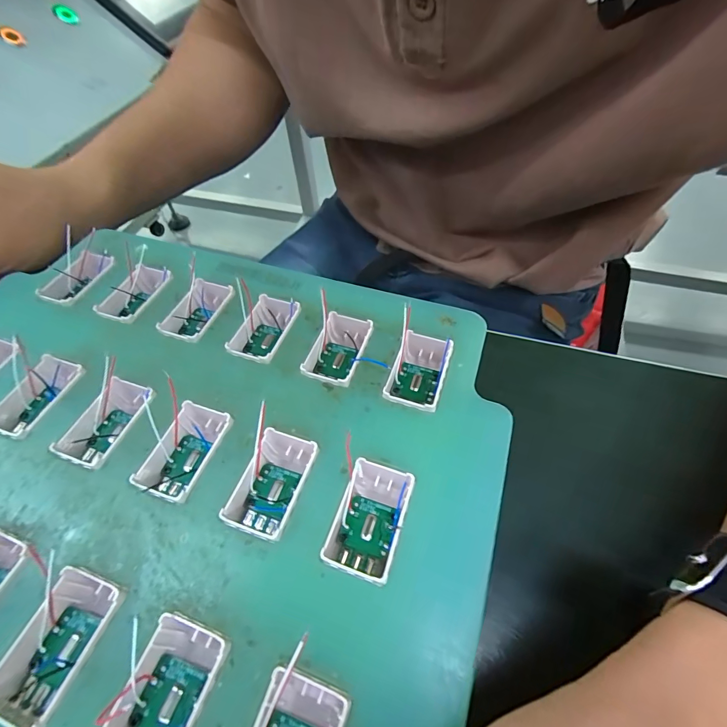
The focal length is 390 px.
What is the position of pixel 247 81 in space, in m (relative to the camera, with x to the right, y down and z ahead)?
(-0.090, -0.220, 0.304)

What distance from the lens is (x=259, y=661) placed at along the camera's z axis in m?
0.09

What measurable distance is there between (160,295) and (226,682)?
141 mm

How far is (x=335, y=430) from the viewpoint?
5.12 inches

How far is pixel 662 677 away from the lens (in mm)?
70

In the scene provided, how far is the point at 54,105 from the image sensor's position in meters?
0.41

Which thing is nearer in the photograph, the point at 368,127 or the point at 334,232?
the point at 368,127

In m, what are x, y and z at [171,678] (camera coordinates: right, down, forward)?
(-0.049, 0.080, 0.099)

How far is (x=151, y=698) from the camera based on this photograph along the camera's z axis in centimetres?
9.6

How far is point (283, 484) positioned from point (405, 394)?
5.4 cm

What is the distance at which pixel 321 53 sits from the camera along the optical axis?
23.5 cm

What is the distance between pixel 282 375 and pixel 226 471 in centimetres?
3.9

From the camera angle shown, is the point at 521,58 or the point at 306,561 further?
the point at 521,58

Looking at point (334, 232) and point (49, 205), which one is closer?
point (49, 205)

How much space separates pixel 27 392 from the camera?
14.5cm

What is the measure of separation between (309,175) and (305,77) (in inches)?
37.44

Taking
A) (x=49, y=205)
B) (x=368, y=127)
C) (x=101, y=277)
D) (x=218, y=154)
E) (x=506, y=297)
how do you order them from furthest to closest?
(x=506, y=297)
(x=218, y=154)
(x=368, y=127)
(x=49, y=205)
(x=101, y=277)

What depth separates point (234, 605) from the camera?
0.10 metres

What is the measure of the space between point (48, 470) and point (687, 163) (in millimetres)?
282

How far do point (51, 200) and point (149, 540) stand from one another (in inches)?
7.54

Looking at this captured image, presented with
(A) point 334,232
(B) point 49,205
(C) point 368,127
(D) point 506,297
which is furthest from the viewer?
(A) point 334,232

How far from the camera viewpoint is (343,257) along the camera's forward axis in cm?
41.5

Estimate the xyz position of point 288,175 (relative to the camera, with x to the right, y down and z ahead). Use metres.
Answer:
(-0.323, -0.814, 1.689)
